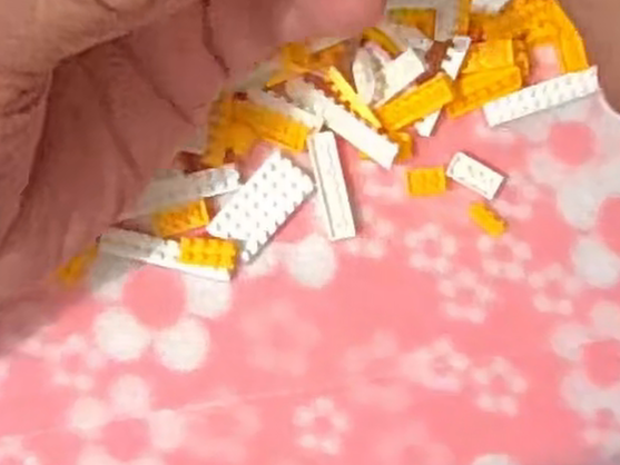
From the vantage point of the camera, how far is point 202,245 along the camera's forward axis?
0.826ft

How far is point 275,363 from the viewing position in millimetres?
261

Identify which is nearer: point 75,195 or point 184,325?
point 75,195

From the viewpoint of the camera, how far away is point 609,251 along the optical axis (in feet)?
0.872

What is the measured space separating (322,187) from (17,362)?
10.3cm

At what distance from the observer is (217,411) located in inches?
10.25

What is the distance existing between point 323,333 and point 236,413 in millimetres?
35

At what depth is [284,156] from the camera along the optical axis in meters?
0.260

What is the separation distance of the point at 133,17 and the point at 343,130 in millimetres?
104

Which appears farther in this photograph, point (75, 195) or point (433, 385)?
point (433, 385)

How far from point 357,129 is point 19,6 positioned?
12.0 centimetres

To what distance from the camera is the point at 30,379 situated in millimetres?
257

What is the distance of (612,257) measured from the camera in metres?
0.266

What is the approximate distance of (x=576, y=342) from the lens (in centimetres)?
26.5

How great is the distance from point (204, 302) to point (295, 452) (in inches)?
2.06

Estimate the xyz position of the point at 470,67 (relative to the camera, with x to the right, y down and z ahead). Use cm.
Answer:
(4.8, -4.9, 25.8)

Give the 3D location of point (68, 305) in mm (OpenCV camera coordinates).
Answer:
(-71, 21, 258)

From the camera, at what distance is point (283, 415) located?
0.260 metres

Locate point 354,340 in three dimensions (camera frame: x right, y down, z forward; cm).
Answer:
(1.3, 3.3, 26.1)

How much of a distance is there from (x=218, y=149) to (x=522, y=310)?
0.104 m

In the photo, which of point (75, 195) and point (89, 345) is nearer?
point (75, 195)
